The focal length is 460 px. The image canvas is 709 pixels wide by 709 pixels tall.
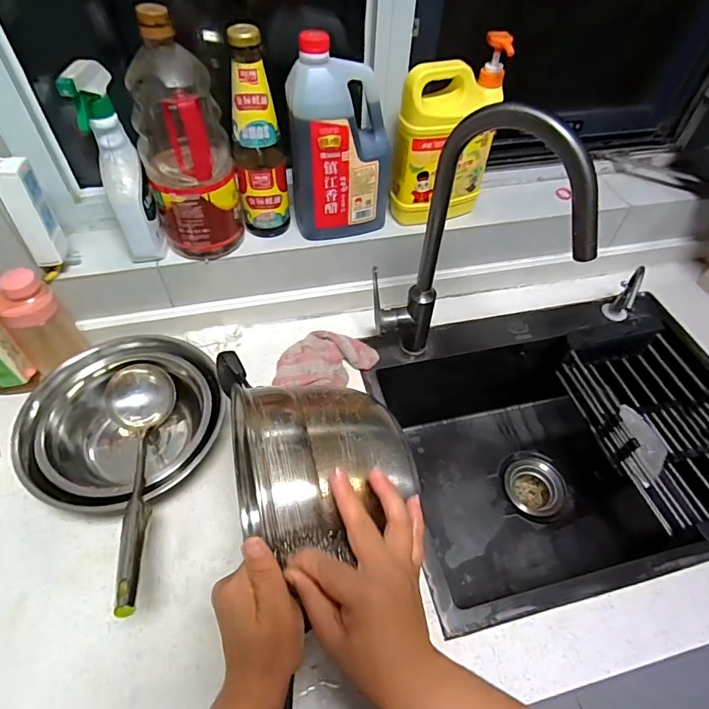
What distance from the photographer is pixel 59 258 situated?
0.614 m

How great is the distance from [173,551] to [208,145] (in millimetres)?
497

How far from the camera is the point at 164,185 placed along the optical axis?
592 millimetres

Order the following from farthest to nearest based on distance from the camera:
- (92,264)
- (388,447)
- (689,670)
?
(689,670) → (92,264) → (388,447)

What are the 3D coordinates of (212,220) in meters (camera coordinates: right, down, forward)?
(-0.194, -0.183, 0.628)

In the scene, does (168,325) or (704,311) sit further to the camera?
(704,311)

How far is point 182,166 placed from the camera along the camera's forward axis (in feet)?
1.896

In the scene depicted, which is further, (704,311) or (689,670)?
(689,670)

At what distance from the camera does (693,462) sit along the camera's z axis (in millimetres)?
727

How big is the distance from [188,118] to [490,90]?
404 mm

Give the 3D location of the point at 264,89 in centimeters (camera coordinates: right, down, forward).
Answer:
(-11.2, -32.9, 57.0)

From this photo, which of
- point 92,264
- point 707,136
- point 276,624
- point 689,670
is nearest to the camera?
point 276,624

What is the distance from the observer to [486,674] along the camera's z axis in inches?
19.21

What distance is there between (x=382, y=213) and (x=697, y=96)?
0.627m

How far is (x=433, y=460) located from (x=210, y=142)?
63.3 centimetres

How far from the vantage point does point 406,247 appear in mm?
753

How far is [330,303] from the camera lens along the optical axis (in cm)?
79.8

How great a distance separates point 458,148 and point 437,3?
0.329m

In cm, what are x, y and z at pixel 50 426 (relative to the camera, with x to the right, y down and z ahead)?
(-36.9, 8.7, 55.7)

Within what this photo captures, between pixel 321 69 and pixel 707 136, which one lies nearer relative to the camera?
pixel 321 69

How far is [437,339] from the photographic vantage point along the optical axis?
780mm

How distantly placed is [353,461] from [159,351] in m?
0.367

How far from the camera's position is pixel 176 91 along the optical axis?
518mm
